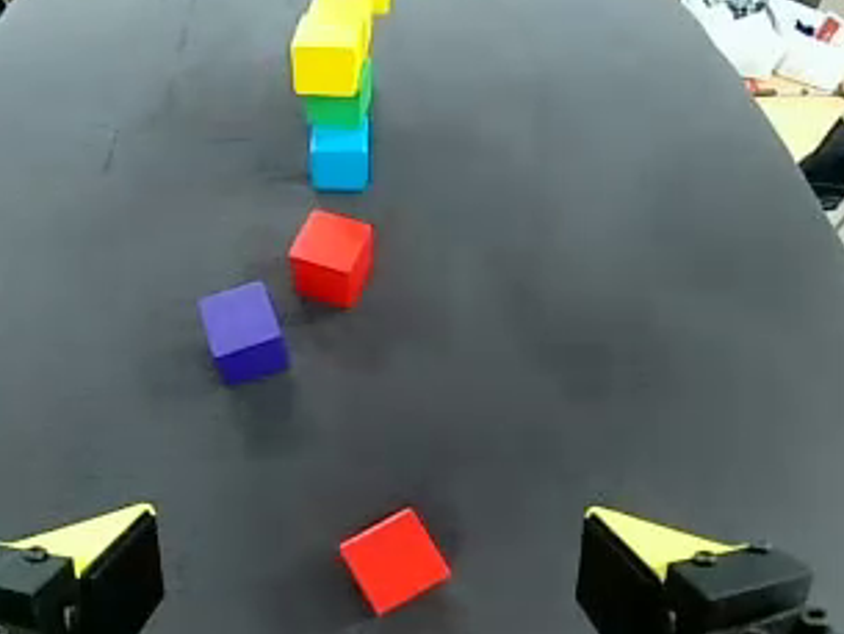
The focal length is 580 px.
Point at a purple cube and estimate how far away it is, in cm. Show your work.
Pixel: (244, 339)
Endpoints: (229, 292), (257, 376)
Size in the image = √((257 - 229)² + (376 - 292)²) = 89 px
Physical size ≈ 3.9 cm
Distance from the camera = focal length · physical size / size in the image = 580 · 3.9 / 89 = 25.4 cm
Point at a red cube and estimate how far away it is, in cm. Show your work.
Pixel: (330, 250)
Endpoints: (320, 299), (340, 218)
Size in the image = √((340 - 320)² + (299 - 218)²) = 83 px
Physical size ≈ 3.9 cm
Distance from the camera = focal length · physical size / size in the image = 580 · 3.9 / 83 = 27.3 cm
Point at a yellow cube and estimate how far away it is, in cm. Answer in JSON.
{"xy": [330, 42], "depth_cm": 25.2}
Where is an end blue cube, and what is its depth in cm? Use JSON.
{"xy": [336, 150], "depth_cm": 29.7}
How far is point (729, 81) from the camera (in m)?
0.402
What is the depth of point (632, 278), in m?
0.294
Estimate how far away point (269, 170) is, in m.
0.330
